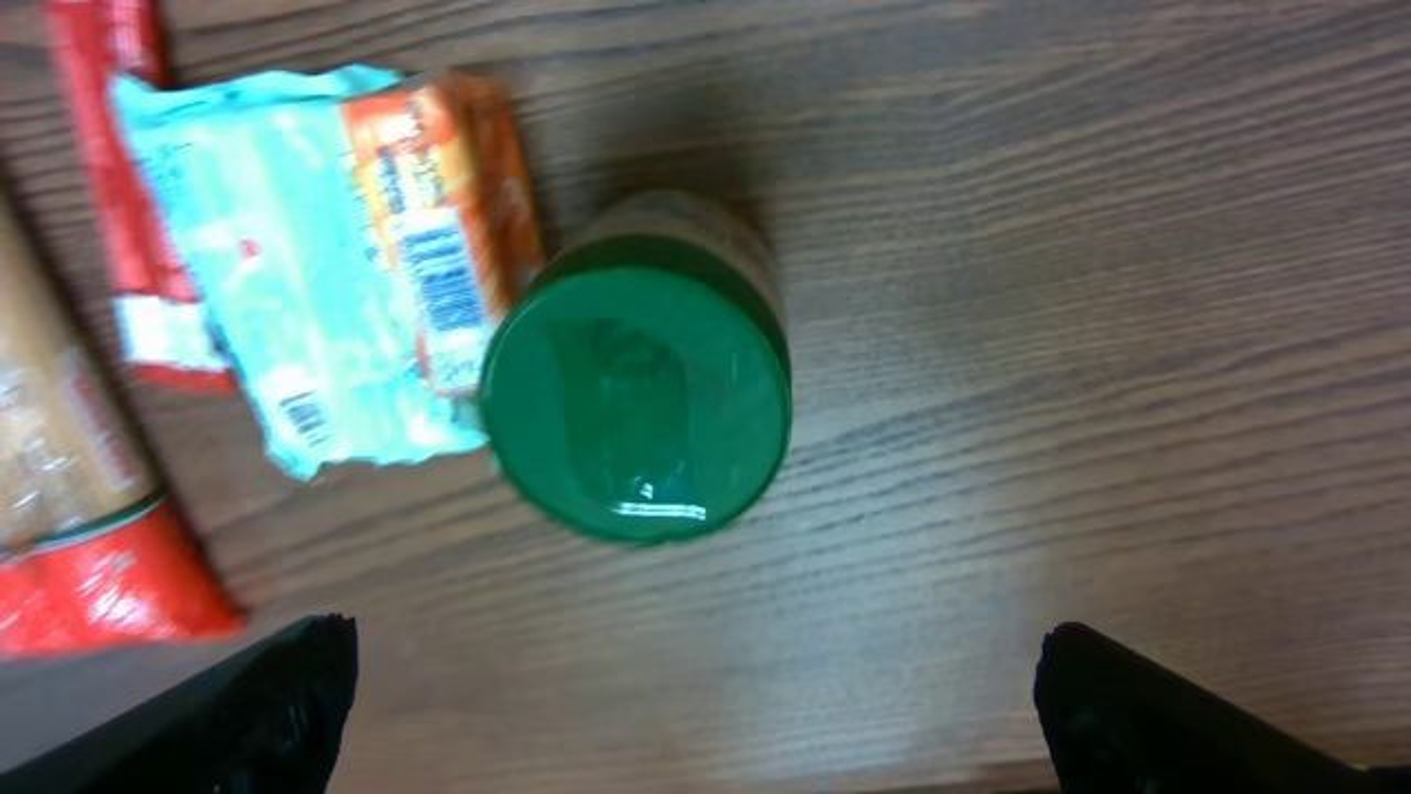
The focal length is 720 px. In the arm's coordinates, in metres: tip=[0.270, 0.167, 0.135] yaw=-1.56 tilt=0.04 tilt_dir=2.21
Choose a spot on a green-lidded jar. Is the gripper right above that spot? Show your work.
Green-lidded jar: at (633, 384)
Going straight down, the gripper lands at: (708, 444)
Error right in the picture ≈ -0.015 m
Error up in the picture ≈ 0.012 m
Picture right, in the arm's axes = (cos(yaw), sin(yaw)) = (cos(-1.56), sin(-1.56)) = (0.011, -1.000)
Picture up, in the arm's axes = (-sin(yaw), cos(yaw)) = (1.000, 0.011)
Move = error right · picture right + error up · picture up = -0.015 · (0.011, -1.000) + 0.012 · (1.000, 0.011) = (0.012, 0.015) m
Target = tip + move = (0.270, 0.167) + (0.012, 0.015) = (0.282, 0.182) m
Distance to move = √(0.012² + 0.015²) = 0.019 m
Lined up (within 0.02 m)? 0.019 < 0.02, so yes
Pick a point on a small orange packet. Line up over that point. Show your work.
Small orange packet: at (437, 153)
Going straight down, the gripper lands at: (708, 444)
Error right in the picture ≈ -0.061 m
Error up in the picture ≈ 0.052 m
Picture right, in the arm's axes = (cos(yaw), sin(yaw)) = (cos(-1.56), sin(-1.56)) = (0.011, -1.000)
Picture up, in the arm's axes = (-sin(yaw), cos(yaw)) = (1.000, 0.011)
Move = error right · picture right + error up · picture up = -0.061 · (0.011, -1.000) + 0.052 · (1.000, 0.011) = (0.051, 0.062) m
Target = tip + move = (0.270, 0.167) + (0.051, 0.062) = (0.321, 0.229) m
Distance to move = √(0.051² + 0.062²) = 0.080 m
Lined up before the move (within 0.02 m)? 0.080 ≥ 0.02, so no
